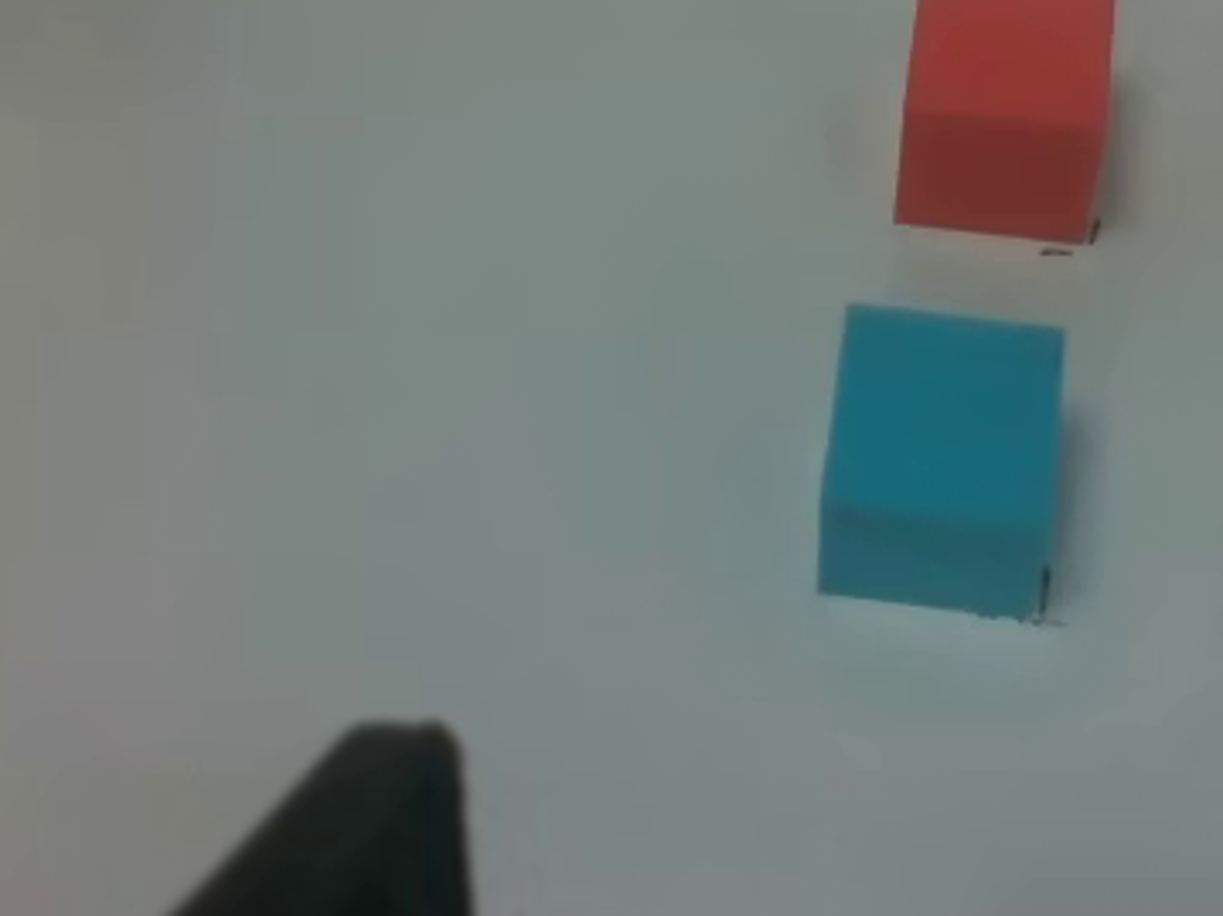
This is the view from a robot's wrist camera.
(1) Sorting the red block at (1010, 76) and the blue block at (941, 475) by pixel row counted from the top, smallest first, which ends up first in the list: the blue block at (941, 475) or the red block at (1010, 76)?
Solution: the red block
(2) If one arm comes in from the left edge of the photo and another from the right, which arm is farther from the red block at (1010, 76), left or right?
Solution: left
